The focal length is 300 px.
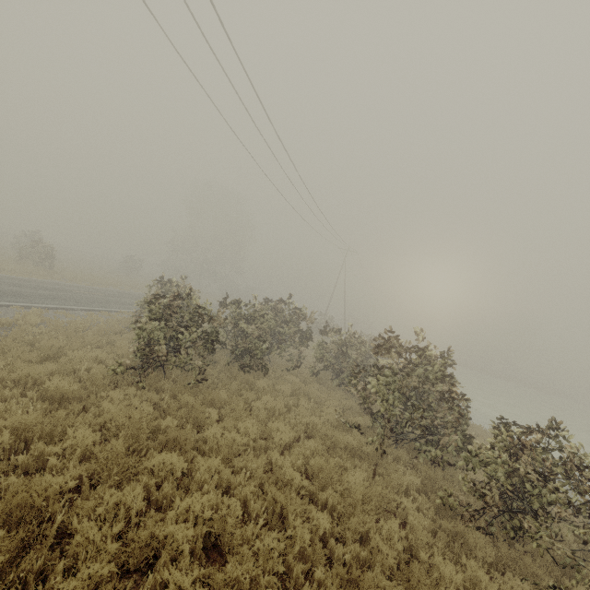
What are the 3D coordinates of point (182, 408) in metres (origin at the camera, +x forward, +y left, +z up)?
(7.77, 2.97, -3.00)

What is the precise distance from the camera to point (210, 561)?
13.7 feet

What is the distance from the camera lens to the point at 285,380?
12859mm

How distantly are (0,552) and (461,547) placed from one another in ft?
24.4

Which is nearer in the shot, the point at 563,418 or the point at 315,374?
the point at 315,374

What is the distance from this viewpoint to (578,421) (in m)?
31.8

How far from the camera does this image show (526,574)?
5.37 meters

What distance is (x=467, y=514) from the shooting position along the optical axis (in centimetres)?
545

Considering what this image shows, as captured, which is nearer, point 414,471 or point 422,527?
point 422,527

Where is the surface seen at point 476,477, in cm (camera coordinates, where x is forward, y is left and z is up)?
(870, -534, -540)

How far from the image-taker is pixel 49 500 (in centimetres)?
384

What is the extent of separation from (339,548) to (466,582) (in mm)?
1990

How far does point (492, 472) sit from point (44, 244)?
31.5 meters

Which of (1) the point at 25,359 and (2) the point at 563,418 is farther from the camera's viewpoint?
(2) the point at 563,418

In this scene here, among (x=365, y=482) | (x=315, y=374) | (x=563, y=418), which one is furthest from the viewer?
(x=563, y=418)

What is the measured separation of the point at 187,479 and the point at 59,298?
48.6 ft

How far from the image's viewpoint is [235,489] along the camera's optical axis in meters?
5.50

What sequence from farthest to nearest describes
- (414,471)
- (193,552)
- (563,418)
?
1. (563,418)
2. (414,471)
3. (193,552)

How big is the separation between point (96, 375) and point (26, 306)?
8.63 meters

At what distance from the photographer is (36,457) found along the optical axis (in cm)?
490

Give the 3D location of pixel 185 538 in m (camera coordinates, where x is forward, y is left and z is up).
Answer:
(3.91, 1.45, -3.24)
